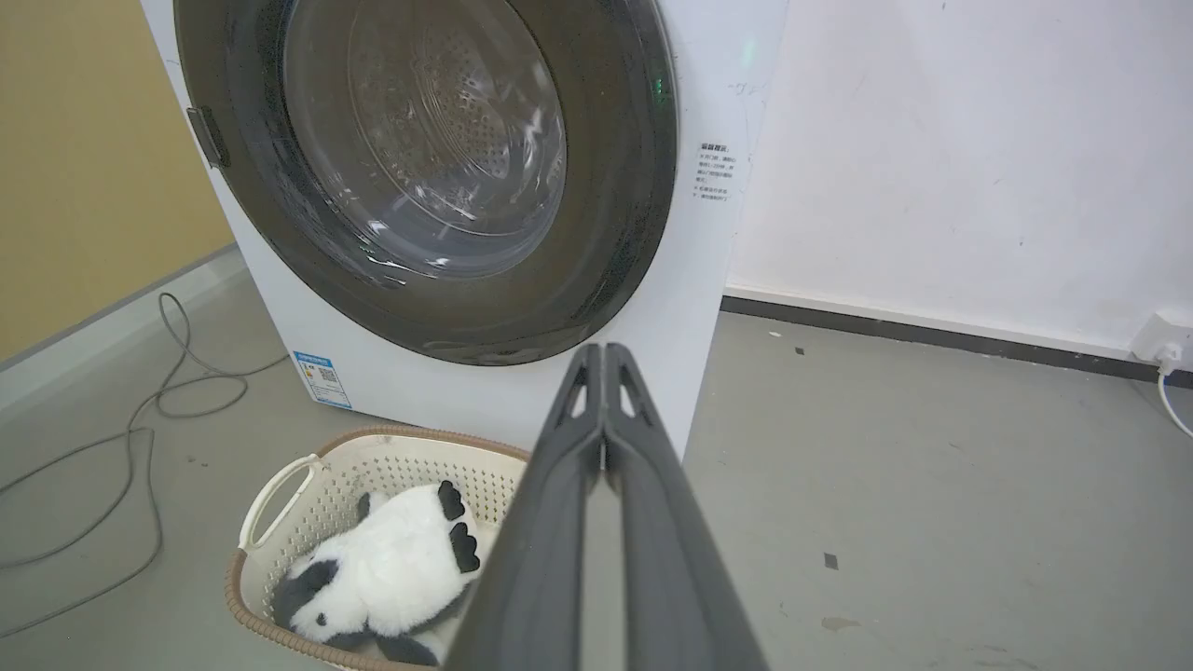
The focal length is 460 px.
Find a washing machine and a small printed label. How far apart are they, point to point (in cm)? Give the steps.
Washing machine: pixel (473, 155), depth: about 48.3 cm
Small printed label: pixel (714, 164), depth: about 38.1 cm
Gap across the image: about 23.3 cm
Depth gap = 48.3 - 38.1 = 10.2 cm
Total distance = sqrt(gap across the image^2 + depth gap^2) = sqrt(23.3^2 + 10.2^2) = 25.4 cm
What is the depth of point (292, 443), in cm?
73.7
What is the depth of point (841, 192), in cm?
85.4
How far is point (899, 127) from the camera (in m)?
0.77
